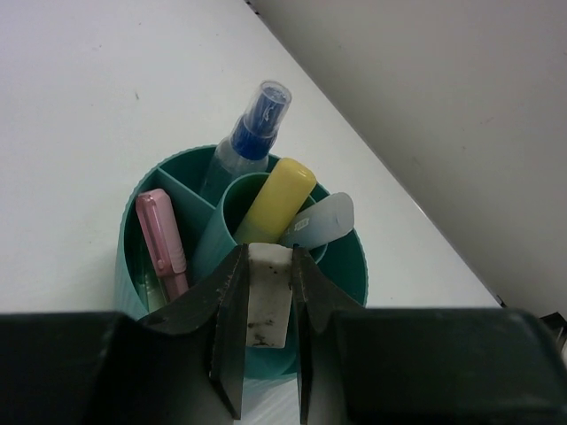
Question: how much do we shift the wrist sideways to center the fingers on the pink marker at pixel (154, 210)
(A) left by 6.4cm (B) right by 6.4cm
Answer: (A)

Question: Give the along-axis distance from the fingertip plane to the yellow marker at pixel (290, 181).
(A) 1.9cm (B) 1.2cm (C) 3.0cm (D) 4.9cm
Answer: (D)

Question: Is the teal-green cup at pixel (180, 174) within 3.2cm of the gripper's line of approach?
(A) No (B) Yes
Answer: (A)

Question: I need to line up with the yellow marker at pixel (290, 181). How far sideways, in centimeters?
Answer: right by 0.9cm

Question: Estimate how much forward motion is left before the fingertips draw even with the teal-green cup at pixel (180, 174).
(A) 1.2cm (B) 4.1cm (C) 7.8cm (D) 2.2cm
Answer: (C)

